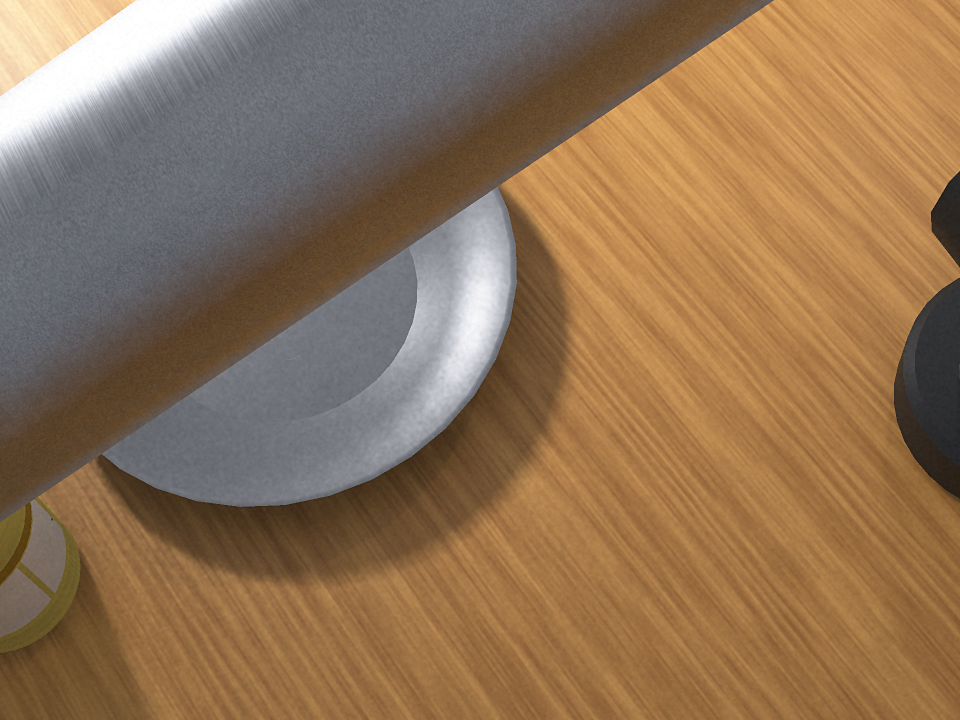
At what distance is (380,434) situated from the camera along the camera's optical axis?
2.237 ft

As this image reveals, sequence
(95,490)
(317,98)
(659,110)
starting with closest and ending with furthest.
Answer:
1. (317,98)
2. (95,490)
3. (659,110)

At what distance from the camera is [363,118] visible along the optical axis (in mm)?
248

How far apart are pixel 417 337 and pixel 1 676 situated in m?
0.222

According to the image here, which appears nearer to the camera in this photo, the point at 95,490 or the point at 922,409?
the point at 922,409

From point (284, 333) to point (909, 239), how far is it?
276 mm

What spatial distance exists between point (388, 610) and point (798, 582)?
16.5 cm

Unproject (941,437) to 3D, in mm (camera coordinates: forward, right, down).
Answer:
(640, 180, 30)

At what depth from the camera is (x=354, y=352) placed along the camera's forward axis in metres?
0.711

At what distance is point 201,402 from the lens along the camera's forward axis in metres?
0.708

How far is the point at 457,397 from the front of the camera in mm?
679

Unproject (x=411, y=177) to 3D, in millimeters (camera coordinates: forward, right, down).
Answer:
(256, -11, -28)

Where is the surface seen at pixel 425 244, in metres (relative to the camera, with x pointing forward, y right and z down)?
(0.728, -0.024, -0.051)

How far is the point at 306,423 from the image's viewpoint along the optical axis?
2.289 feet

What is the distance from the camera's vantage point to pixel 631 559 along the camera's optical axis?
0.665 metres

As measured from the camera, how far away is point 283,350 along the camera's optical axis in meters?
0.715

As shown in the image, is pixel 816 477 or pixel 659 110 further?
pixel 659 110

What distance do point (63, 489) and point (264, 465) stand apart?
9.1 cm

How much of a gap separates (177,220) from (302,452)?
44.1 cm

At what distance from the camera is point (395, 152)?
251mm

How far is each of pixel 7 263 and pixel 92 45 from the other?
38mm

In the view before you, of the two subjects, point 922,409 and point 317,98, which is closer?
point 317,98

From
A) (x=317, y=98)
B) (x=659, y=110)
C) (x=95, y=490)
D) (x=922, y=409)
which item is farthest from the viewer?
(x=659, y=110)
